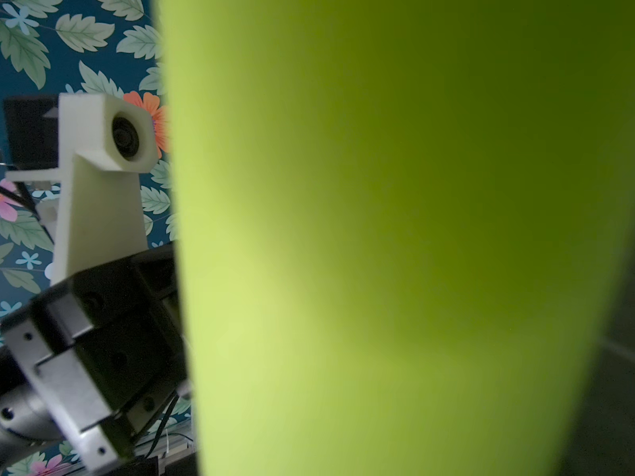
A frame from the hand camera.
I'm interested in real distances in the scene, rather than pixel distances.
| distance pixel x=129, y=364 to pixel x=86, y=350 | 1.6 cm. |
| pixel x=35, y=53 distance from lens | 40.7 cm. |
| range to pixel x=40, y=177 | 10.9 cm. |
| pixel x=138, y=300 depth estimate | 10.7 cm. |
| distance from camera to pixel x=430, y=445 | 6.3 cm. |
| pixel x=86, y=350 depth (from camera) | 8.9 cm. |
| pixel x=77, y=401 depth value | 8.9 cm. |
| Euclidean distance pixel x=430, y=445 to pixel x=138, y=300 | 10.8 cm. |
